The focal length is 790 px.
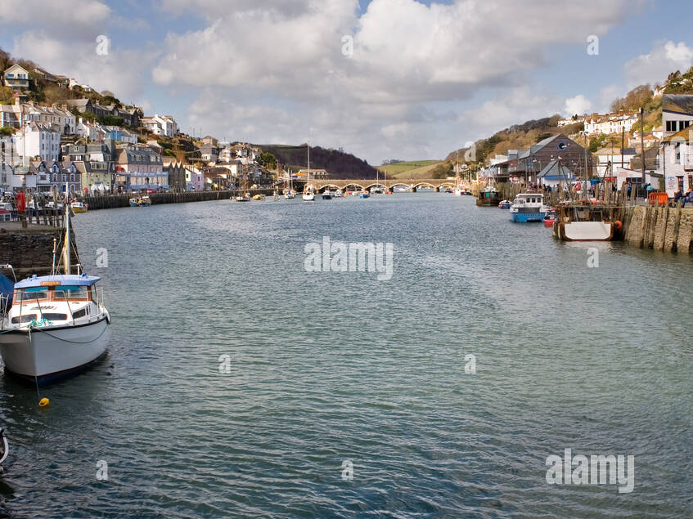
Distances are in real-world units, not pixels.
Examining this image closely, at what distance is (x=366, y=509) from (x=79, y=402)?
36.6 ft

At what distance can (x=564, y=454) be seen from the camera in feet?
58.8

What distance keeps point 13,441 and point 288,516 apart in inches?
332

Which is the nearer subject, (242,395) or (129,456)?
(129,456)

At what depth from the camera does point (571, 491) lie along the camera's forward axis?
15.9 metres

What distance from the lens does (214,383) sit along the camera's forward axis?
81.0 ft

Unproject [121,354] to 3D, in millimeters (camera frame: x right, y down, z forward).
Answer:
(-8291, 3506, 28839)

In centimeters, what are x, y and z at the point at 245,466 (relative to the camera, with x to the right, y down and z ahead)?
(-230, 469, 1761)

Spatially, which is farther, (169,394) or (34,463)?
(169,394)

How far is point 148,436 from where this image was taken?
19.8 m

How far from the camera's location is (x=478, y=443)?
743 inches

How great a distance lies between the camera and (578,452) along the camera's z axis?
1798 centimetres

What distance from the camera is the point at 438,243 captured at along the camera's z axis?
78.5m

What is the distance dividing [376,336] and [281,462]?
1424cm

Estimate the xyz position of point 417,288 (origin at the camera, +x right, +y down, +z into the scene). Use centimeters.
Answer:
(418, 174, 4605)

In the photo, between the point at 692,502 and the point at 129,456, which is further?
the point at 129,456

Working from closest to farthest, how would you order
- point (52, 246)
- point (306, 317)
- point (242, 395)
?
point (242, 395) < point (306, 317) < point (52, 246)

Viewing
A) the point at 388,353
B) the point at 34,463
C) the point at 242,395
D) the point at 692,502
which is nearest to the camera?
the point at 692,502

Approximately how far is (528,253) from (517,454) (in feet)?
160

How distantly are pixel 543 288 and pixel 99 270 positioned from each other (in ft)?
102

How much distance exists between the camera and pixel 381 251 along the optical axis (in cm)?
7343

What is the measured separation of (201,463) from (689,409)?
1309cm

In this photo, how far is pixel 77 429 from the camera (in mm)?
20483
